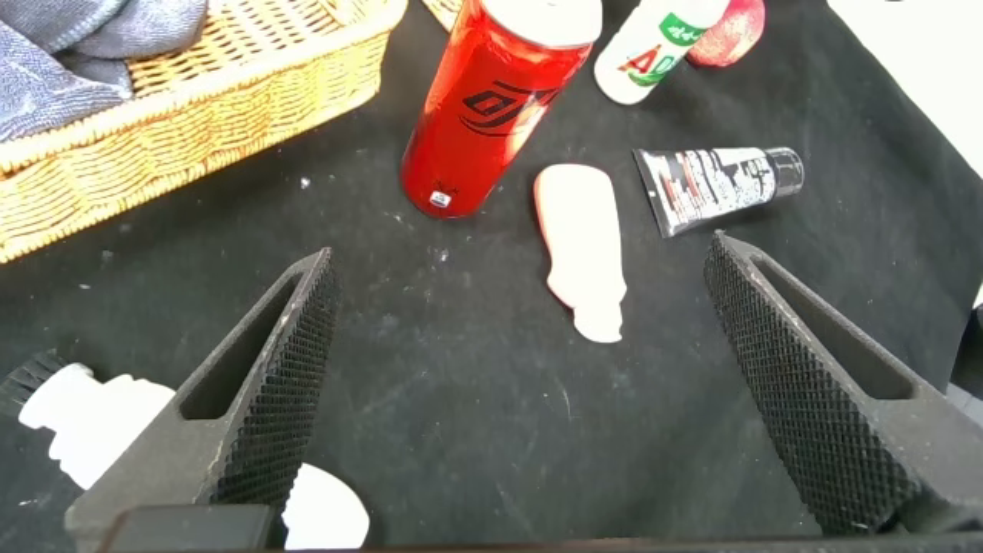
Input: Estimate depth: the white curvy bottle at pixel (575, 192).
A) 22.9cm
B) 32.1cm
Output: B) 32.1cm
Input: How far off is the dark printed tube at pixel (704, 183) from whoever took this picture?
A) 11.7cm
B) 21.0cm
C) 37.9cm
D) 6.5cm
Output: C) 37.9cm
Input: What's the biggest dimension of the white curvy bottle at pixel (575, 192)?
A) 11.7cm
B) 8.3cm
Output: A) 11.7cm
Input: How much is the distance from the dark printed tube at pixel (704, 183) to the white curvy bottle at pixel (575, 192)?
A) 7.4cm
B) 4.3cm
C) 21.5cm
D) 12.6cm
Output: D) 12.6cm
